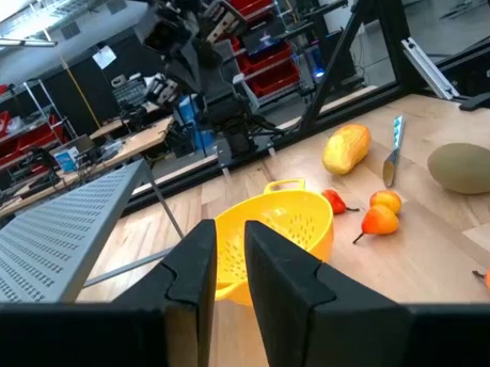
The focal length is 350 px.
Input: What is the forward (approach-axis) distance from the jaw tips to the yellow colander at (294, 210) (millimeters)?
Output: 256
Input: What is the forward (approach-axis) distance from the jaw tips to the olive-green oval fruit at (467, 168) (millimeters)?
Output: 234
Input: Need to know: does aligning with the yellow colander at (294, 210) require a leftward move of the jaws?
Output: no
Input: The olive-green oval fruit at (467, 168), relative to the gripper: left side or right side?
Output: right
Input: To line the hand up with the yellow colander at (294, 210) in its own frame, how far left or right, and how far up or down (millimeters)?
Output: 94 to the right; 111 down
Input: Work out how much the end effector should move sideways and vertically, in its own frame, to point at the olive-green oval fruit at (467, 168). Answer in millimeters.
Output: 259 to the right; 53 down
